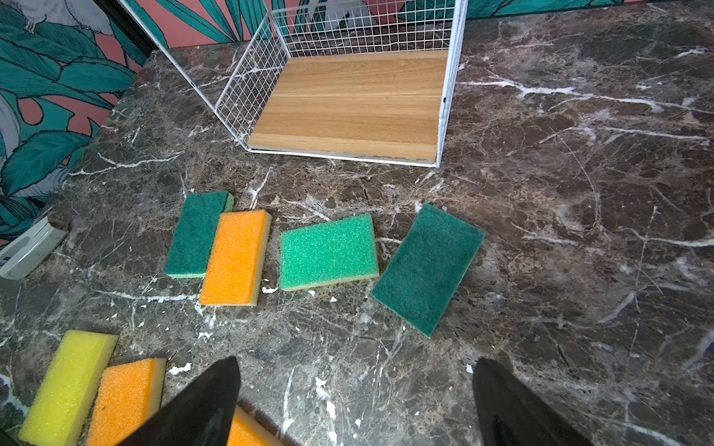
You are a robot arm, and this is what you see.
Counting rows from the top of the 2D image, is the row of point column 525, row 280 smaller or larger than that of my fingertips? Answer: The row number is smaller for point column 525, row 280.
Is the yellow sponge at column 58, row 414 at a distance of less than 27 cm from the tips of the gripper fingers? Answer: no
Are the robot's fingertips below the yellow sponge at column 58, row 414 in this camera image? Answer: No.
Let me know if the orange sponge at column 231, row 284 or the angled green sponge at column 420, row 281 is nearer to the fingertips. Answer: The nearer one: the angled green sponge.
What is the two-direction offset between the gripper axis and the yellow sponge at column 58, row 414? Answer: To line the gripper up with the yellow sponge at column 58, row 414 in its own frame, it should move 35.1 cm to the left and 22.8 cm down.
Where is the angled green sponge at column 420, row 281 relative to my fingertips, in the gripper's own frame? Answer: It's 6.9 cm to the right, 6.9 cm down and 14.3 cm forward.
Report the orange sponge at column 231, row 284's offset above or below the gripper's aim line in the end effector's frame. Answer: The TCP, moving up or down in the gripper's frame to center on the orange sponge at column 231, row 284, needs to go 10.5 cm down.
